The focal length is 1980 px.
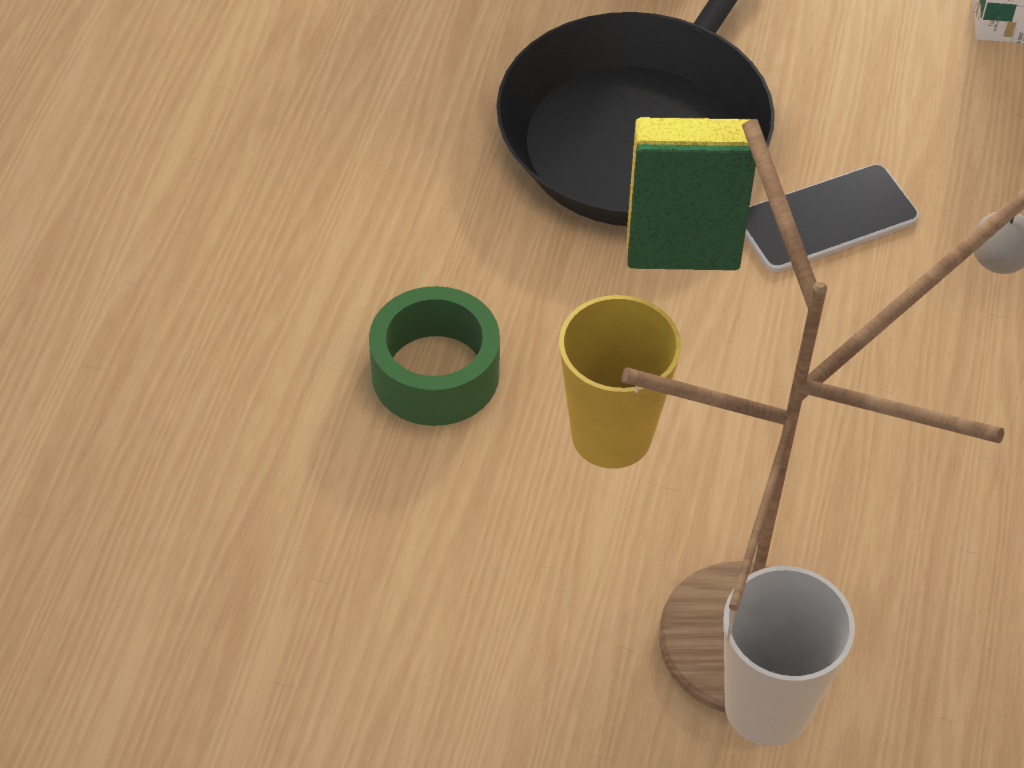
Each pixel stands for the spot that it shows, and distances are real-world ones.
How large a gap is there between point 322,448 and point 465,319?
155mm

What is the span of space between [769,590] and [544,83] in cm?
70.7

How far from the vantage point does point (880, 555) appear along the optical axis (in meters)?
1.49

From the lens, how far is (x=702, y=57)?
1.77m

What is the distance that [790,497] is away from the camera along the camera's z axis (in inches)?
59.95

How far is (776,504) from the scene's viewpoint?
129.2 cm

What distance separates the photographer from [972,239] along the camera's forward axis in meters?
1.20

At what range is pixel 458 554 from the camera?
1.49m

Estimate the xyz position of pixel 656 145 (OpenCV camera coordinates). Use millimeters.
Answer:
(86, -142, 1173)

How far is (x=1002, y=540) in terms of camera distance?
150.2cm

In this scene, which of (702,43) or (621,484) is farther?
(702,43)

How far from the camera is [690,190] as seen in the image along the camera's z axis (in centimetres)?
119.8

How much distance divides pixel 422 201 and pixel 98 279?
0.923 ft

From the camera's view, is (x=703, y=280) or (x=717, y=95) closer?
(x=703, y=280)

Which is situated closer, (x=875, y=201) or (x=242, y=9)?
(x=875, y=201)

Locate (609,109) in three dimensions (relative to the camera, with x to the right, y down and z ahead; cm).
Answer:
(8.7, -24.4, 176.0)

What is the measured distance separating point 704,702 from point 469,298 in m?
0.38
